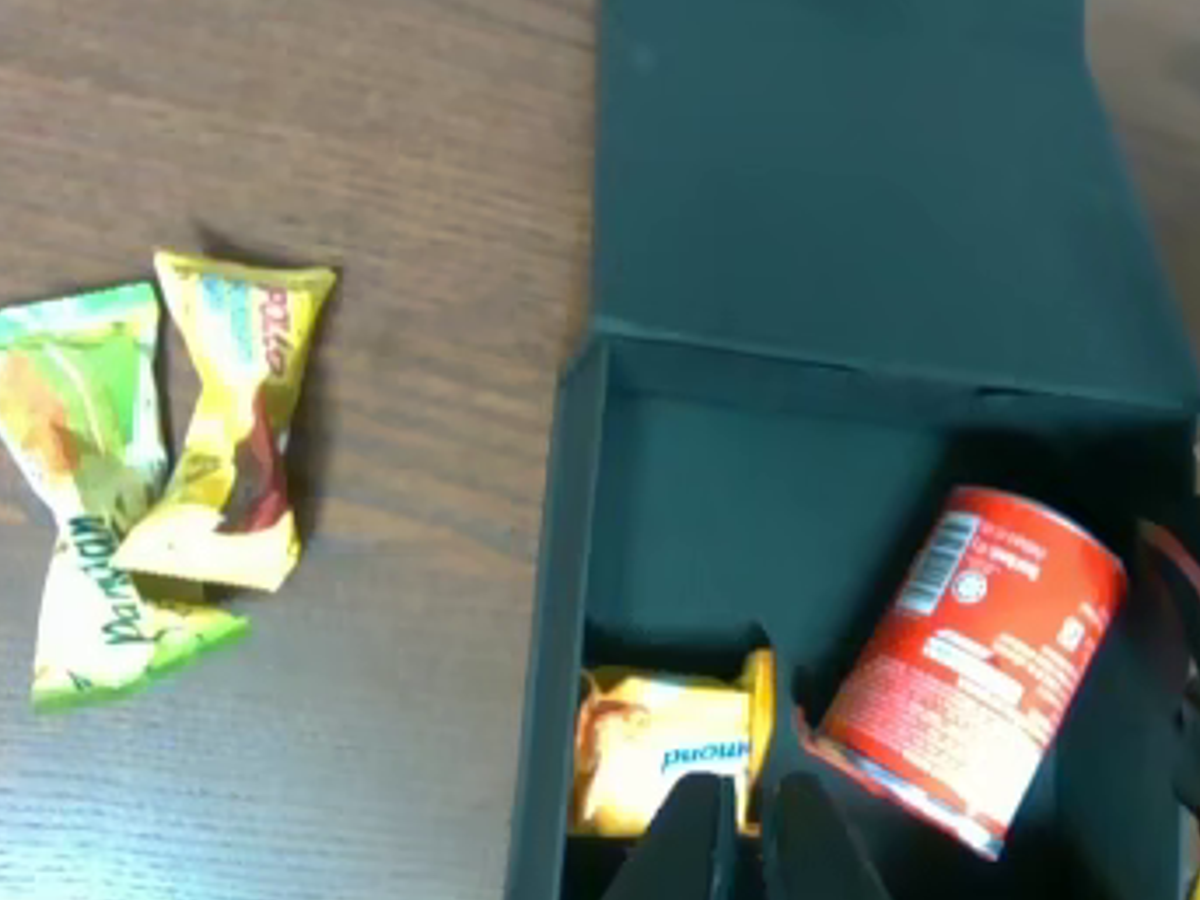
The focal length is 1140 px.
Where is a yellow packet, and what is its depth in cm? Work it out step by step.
Position in the image: (218, 534)
Edge pixels: (204, 578), (244, 269)
Span in the image = √((244 − 204)² + (578 − 269)²) = 312 px
Real span ≈ 9.4 cm
Depth = focal length × real span / span in the image = 1140 × 9.4 / 312 = 34.3 cm
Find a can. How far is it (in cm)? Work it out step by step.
Position in the image: (949, 709)
Edge pixels: (904, 799), (1060, 517)
Span in the image = √((1060 − 904)² + (799 − 517)²) = 322 px
Real span ≈ 10.0 cm
Depth = focal length × real span / span in the image = 1140 × 10.0 / 322 = 35.4 cm
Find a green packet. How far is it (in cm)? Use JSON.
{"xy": [54, 355], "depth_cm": 33.5}
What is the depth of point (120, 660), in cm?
31.9
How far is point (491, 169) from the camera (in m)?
0.397
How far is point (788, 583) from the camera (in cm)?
40.5
